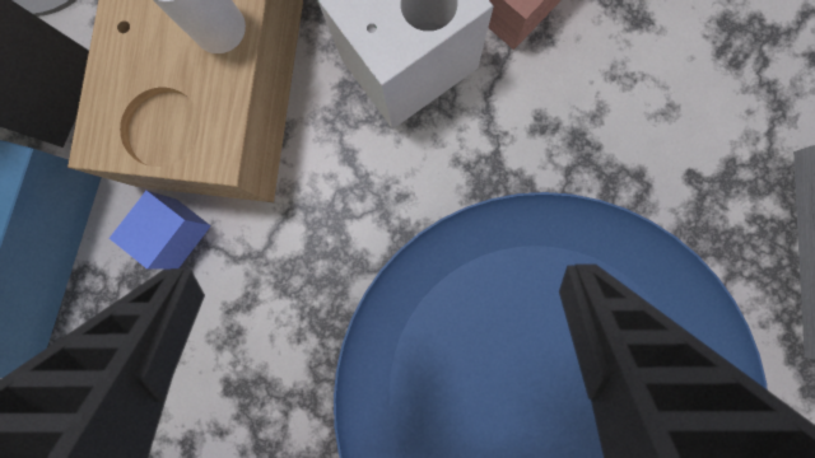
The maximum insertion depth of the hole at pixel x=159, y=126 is 0.7 cm.
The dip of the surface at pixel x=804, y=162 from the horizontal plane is 90 degrees.
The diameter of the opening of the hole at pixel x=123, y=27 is 0.7 cm.
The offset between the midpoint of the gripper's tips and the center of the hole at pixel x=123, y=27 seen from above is 20.8 cm.
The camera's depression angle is 84 degrees.
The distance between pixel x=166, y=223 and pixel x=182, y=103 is 7.0 cm.
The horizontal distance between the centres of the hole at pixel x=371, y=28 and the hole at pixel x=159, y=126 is 12.6 cm.
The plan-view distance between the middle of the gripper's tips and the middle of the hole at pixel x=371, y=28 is 12.7 cm.
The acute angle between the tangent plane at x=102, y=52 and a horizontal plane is 0 degrees.
